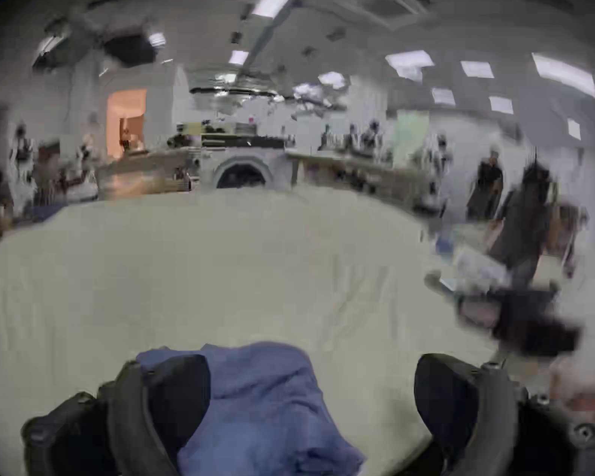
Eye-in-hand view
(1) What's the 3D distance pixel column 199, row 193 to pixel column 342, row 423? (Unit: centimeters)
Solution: Approx. 98.5 centimeters
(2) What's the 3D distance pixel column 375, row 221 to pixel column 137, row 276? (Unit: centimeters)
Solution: Approx. 94.5 centimeters
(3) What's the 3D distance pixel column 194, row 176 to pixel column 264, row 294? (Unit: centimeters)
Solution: Approx. 130.0 centimeters
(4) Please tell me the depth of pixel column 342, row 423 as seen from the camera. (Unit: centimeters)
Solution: Approx. 17.9 centimeters
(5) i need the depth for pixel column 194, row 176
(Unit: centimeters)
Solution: Approx. 135.4 centimeters
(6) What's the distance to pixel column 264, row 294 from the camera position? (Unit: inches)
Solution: Approx. 14.5 inches
